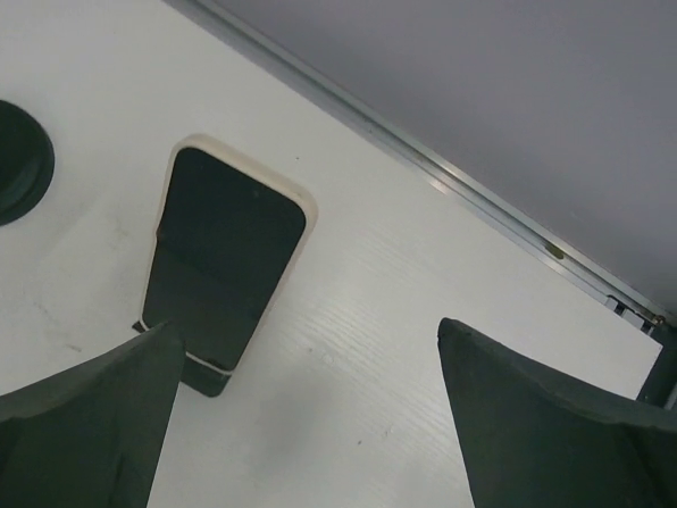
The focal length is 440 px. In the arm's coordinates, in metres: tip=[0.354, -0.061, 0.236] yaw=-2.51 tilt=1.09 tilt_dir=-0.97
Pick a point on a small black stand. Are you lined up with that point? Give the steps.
Small black stand: at (3, 181)
Going straight down, the gripper lands at: (298, 354)
Gap right in the image ~ -0.243 m
Gap up in the image ~ 0.139 m
Image right, in the arm's axes = (cos(yaw), sin(yaw)) = (cos(-2.51), sin(-2.51)) = (-0.807, -0.590)
Image up, in the arm's axes = (-sin(yaw), cos(yaw)) = (0.590, -0.807)
Move = gap right * image right + gap up * image up = -0.243 * (-0.807, -0.590) + 0.139 * (0.590, -0.807) = (0.278, 0.031) m
New position = tip + move = (0.354, -0.061) + (0.278, 0.031) = (0.632, -0.030) m
Length of the move = sqrt(0.278**2 + 0.031**2) = 0.280 m
Lined up (within 0.02 m)? 0.280 >= 0.02, so no
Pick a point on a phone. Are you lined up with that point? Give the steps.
Phone: at (236, 222)
Going straight down, the gripper lands at: (298, 354)
Gap right in the image ~ -0.033 m
Gap up in the image ~ 0.058 m
Image right, in the arm's axes = (cos(yaw), sin(yaw)) = (cos(-2.51), sin(-2.51)) = (-0.807, -0.590)
Image up, in the arm's axes = (-sin(yaw), cos(yaw)) = (0.590, -0.807)
Move = gap right * image right + gap up * image up = -0.033 * (-0.807, -0.590) + 0.058 * (0.590, -0.807) = (0.061, -0.027) m
New position = tip + move = (0.354, -0.061) + (0.061, -0.027) = (0.415, -0.088) m
Length of the move = sqrt(0.061**2 + (-0.027)**2) = 0.067 m
Lined up (within 0.02 m)? 0.067 >= 0.02, so no
